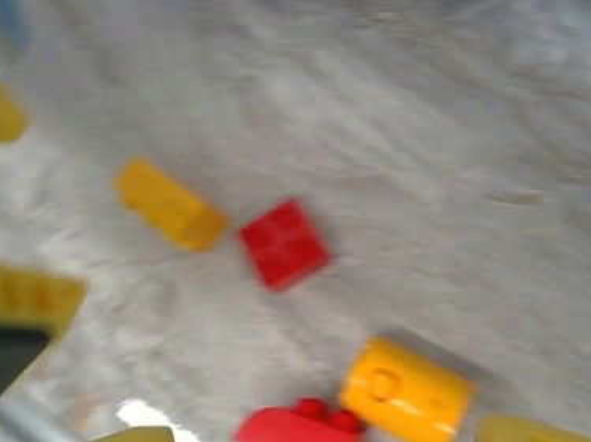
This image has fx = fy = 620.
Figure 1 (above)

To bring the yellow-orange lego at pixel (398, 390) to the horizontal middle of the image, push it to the left.
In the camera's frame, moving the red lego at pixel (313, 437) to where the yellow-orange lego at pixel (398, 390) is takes 3.3 centimeters right, 1.9 centimeters up and 0.2 centimeters back.
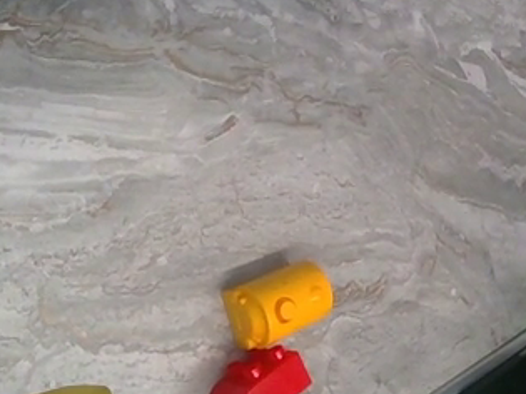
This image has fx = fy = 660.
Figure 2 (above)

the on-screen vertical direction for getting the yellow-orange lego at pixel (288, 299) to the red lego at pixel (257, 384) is down
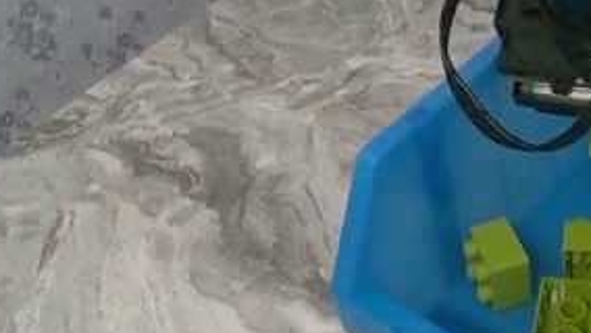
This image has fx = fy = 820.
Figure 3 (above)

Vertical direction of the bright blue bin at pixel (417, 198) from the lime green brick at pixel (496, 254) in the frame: up
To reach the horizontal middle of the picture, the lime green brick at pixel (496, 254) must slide left.
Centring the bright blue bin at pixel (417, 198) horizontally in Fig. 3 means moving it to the left.
